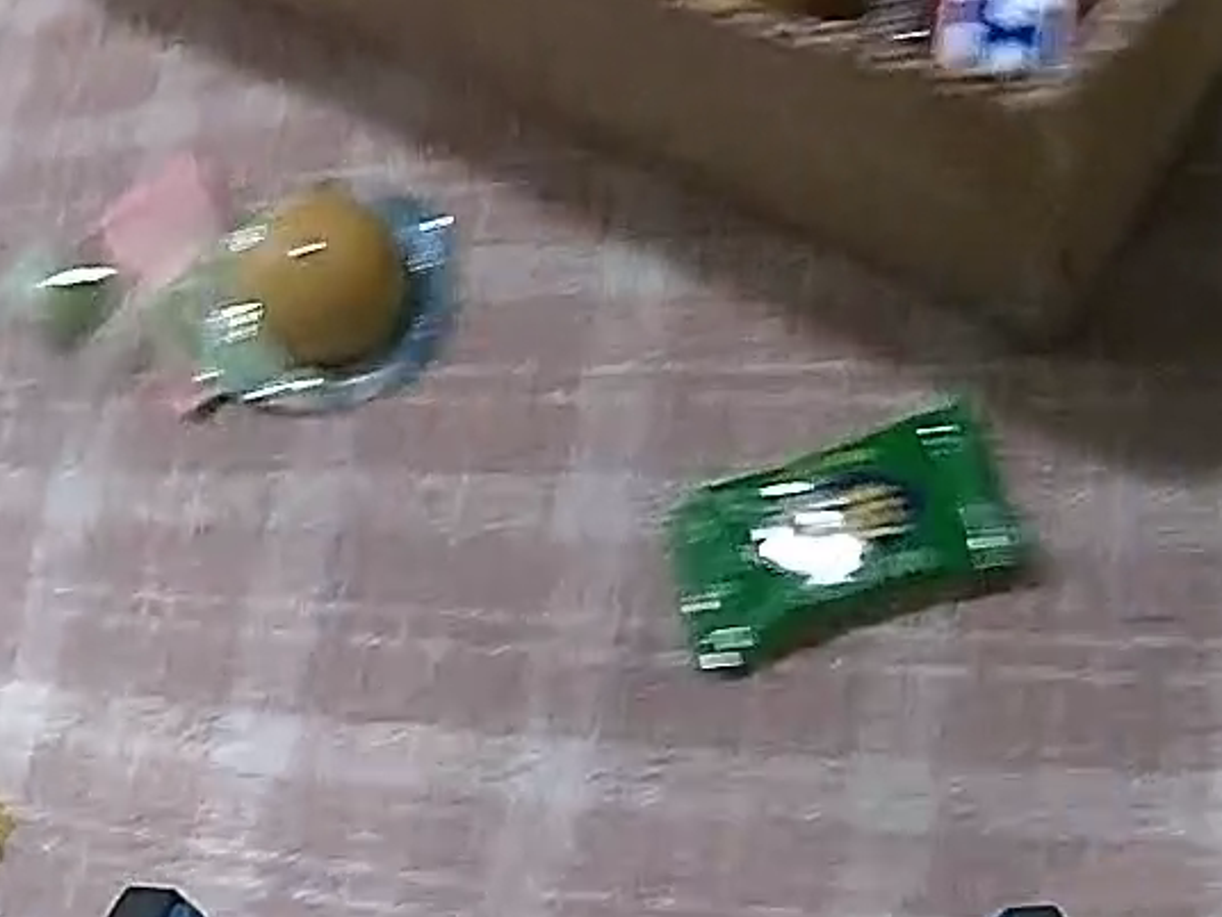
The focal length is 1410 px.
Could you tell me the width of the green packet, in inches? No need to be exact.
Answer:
1 inch
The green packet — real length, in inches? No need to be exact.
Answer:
2 inches
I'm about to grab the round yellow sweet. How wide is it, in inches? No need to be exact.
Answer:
1 inch
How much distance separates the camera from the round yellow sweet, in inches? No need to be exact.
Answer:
8 inches
